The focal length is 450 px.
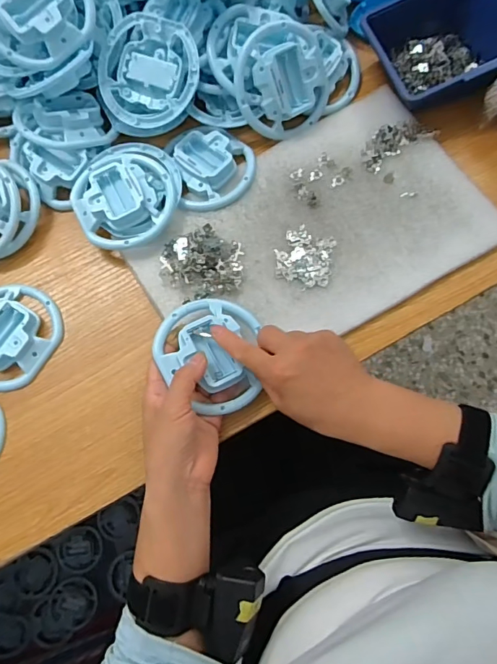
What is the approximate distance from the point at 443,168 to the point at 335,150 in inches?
4.35

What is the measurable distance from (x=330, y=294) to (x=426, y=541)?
0.227 meters

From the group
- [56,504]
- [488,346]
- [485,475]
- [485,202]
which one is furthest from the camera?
[488,346]

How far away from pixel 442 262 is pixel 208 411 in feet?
0.859

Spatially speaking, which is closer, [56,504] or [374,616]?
[374,616]

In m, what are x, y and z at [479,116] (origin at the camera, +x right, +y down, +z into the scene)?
(0.250, -0.234, 0.490)

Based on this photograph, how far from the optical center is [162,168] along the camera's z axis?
18.06 inches

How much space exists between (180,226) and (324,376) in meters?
0.224

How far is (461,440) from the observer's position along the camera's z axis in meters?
0.325

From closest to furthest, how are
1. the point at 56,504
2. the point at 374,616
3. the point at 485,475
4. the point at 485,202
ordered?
the point at 374,616
the point at 485,475
the point at 56,504
the point at 485,202

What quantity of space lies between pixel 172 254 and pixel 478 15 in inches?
16.06

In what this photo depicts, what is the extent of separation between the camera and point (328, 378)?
34.3 cm

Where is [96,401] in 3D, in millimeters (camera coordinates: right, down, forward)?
(-142, 64, 421)

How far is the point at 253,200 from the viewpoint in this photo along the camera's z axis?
1.520ft

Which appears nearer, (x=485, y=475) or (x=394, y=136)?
(x=485, y=475)

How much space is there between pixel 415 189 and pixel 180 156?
0.788 feet

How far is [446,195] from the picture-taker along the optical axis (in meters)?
0.453

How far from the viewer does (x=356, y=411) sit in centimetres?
34.0

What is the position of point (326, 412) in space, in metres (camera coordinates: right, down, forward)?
(0.059, 0.061, 0.343)

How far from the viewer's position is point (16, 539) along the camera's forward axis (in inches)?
15.33

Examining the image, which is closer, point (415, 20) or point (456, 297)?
point (456, 297)

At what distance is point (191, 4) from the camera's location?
0.457 m

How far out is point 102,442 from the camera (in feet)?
1.338
